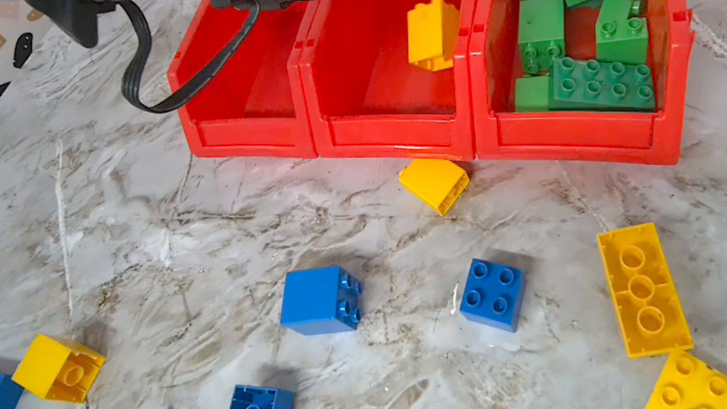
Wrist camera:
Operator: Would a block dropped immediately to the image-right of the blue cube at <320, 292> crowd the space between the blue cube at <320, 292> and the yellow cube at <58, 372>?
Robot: no
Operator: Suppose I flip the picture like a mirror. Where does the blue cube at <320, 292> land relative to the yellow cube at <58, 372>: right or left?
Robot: left
